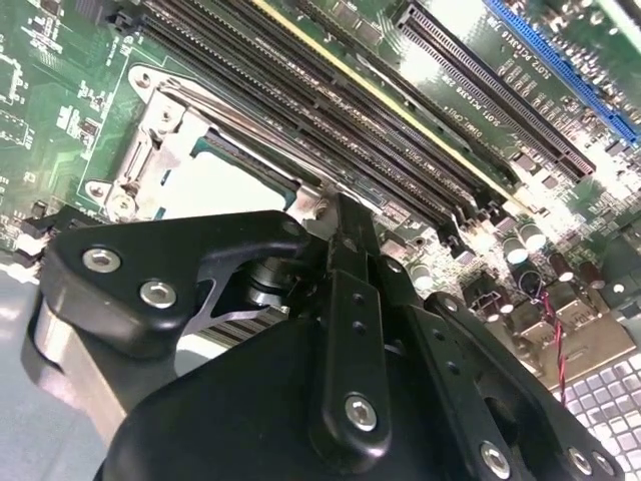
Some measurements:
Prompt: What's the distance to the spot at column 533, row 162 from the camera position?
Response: Around 15.0 centimeters.

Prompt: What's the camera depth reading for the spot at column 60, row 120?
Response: About 15.0 centimeters from the camera.

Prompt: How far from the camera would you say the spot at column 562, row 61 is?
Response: Maybe 11.6 centimeters.

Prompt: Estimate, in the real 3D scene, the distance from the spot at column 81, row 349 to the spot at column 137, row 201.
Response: approx 10.7 centimeters

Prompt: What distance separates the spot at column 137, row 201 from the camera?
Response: It's roughly 16.2 centimeters from the lens.

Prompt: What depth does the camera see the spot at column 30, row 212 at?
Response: About 17.8 centimeters from the camera.

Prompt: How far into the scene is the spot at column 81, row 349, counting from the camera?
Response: 6.7 centimeters or so.

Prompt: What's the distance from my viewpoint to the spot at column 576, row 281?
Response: 17.9 centimeters, roughly.

